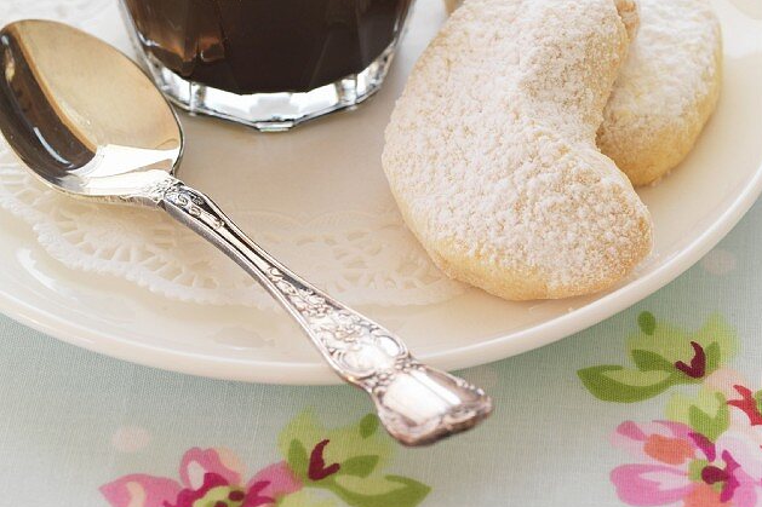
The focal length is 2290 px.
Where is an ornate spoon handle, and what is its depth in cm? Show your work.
Pixel: (343, 335)
Opposite edges: (164, 186), (468, 428)
Span in the image = sqrt((468 - 164)**2 + (428 - 186)**2) = 389 px
True span ~ 5.7 cm
Distance from the camera = focal length * true span / span in the image = 2290 * 5.7 / 389 = 33.6 cm
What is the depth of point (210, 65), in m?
0.39
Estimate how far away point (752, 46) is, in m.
0.40
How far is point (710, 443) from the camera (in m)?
0.35
